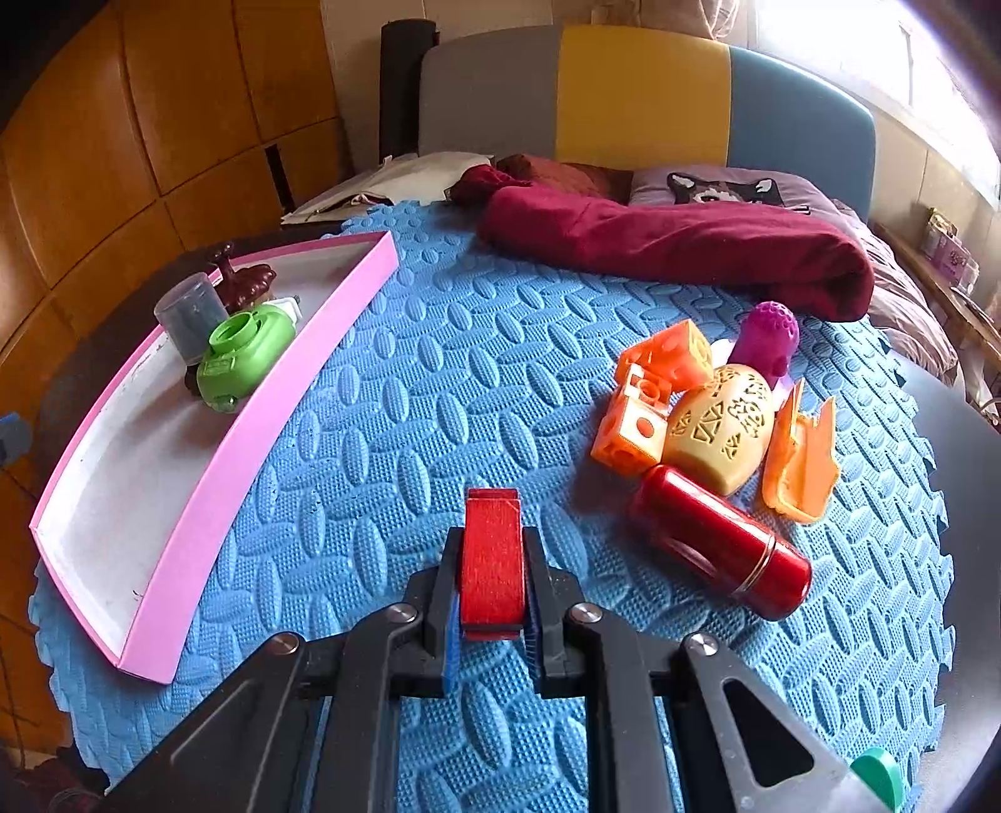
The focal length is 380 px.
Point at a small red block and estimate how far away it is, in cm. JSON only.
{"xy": [492, 577], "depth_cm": 9.4}
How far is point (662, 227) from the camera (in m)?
0.217
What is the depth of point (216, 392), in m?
0.154
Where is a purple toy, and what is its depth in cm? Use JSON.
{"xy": [766, 345], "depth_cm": 14.5}
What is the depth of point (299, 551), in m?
0.132
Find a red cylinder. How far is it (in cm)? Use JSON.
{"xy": [745, 560], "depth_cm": 9.5}
